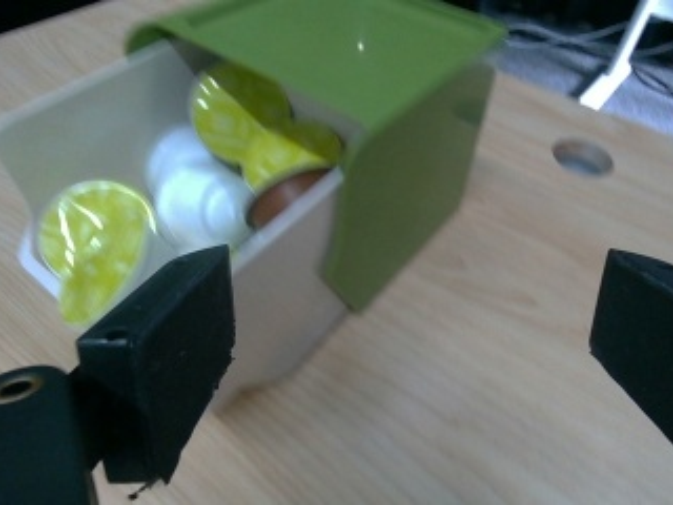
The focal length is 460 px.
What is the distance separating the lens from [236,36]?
9.00 inches

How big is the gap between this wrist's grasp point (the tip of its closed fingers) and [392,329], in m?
0.156

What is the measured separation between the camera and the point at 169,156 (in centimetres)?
26.0

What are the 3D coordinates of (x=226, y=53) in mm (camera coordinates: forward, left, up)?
(207, 49, 89)

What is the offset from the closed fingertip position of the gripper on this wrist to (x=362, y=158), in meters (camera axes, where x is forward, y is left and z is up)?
(0.066, 0.006, 0.043)

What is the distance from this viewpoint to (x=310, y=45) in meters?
0.223

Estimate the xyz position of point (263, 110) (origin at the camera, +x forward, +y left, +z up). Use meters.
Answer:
(0.255, 0.040, 0.078)

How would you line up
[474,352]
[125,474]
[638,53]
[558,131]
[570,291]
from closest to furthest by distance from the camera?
[125,474] < [474,352] < [570,291] < [558,131] < [638,53]

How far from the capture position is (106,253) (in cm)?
19.2

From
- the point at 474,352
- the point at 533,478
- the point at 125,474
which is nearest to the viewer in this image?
the point at 125,474

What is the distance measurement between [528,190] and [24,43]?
51.4 centimetres

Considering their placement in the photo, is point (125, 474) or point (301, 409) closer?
point (125, 474)

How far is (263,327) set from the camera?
0.627 ft

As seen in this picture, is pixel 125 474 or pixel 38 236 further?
pixel 38 236

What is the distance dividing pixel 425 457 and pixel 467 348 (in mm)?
66

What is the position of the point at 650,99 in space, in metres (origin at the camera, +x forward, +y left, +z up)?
(1.504, -1.092, 0.530)

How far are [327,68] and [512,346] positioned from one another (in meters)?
0.178

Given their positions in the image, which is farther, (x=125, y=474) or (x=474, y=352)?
(x=474, y=352)

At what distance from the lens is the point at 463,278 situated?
0.286 meters

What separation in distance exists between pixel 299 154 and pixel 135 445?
0.193m

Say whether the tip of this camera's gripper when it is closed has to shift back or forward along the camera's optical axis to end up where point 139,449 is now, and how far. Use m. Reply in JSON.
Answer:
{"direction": "back", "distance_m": 0.045}

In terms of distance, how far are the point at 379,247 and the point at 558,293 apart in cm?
12.5

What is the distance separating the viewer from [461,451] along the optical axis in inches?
8.59

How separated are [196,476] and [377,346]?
0.359 feet

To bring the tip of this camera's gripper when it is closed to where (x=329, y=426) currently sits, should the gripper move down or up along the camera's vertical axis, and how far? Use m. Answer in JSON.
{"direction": "down", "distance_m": 0.080}

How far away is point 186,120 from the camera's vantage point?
26.6 centimetres

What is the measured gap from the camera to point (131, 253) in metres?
0.184
